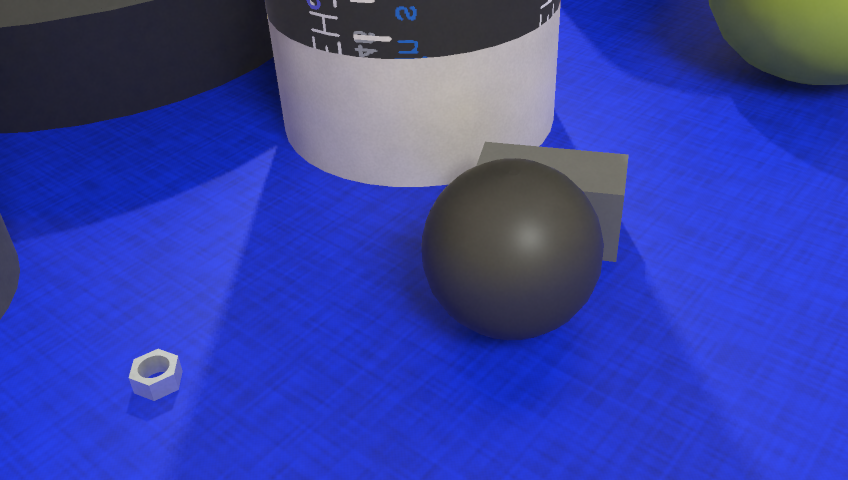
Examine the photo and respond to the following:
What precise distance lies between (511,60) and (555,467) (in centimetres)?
11.4

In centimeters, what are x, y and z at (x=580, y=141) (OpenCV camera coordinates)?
(4.8, -3.0, 26.0)

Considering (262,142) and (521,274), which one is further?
(262,142)

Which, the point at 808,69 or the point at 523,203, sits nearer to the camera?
the point at 523,203

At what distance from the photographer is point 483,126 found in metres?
0.237

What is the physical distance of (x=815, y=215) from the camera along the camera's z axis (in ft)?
0.739

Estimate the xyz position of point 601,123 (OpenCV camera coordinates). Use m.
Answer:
(0.056, -0.037, 0.269)

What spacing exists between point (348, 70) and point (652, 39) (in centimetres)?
14.3

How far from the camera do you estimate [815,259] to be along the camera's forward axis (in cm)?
21.1

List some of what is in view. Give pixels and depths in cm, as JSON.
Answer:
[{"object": "ball", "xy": [512, 249], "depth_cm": 16.7}]

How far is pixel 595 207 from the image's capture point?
205mm

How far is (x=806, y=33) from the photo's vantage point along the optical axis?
250 mm

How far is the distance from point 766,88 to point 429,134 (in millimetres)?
125

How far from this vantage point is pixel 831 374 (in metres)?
0.180

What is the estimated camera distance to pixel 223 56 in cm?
28.8

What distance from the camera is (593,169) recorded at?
0.210m

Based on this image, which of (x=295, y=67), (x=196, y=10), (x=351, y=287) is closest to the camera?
(x=351, y=287)

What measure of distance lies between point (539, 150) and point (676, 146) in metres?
0.060
